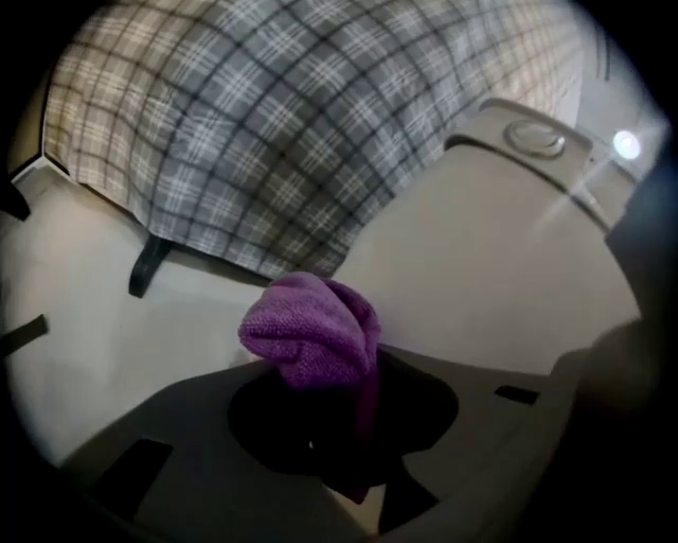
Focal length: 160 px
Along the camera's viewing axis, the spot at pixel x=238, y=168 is 0.184 m out.
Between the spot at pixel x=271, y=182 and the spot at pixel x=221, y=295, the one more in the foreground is the spot at pixel x=271, y=182.
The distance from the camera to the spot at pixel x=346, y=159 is 0.218 m.
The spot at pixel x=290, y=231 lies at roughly 0.291 m from the camera.
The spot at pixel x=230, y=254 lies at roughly 0.289 m from the camera.
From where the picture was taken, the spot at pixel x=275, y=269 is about 0.353 m away.
